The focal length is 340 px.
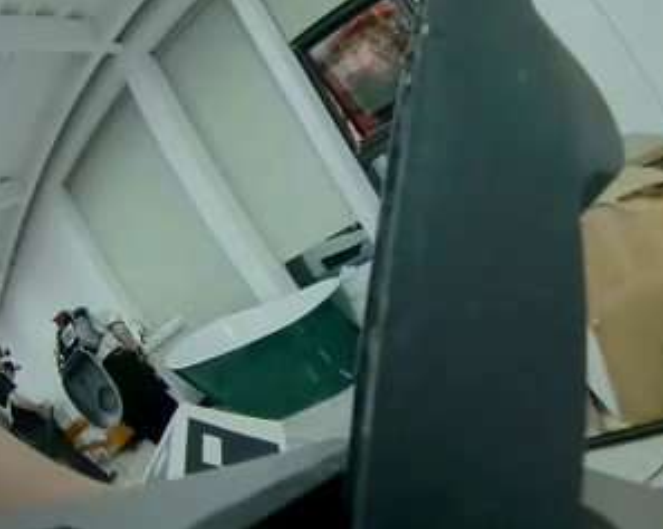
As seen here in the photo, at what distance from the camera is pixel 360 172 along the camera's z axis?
1.97 meters

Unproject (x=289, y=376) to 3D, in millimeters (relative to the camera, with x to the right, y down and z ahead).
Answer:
(-245, 608, 1832)

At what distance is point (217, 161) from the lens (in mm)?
2298

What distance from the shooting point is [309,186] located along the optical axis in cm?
210.4

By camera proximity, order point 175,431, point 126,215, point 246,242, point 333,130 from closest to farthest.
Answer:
point 175,431 → point 333,130 → point 246,242 → point 126,215

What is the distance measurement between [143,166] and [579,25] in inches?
116.59

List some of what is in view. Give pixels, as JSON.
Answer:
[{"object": "long black nozzle", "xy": [467, 277]}]

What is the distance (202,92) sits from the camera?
2.15m

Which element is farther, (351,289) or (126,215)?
(126,215)

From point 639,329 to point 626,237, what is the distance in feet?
0.70

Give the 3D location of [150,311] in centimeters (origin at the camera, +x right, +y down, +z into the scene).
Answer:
(-172.5, 43.1, 313.9)

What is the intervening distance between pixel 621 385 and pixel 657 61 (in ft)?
5.11

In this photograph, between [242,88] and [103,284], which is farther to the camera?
[103,284]

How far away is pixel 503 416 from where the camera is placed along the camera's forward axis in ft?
0.19

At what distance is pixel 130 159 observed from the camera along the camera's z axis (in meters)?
2.56

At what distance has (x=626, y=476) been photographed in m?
0.54

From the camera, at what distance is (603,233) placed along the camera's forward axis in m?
0.51

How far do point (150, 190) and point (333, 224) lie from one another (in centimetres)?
153.8
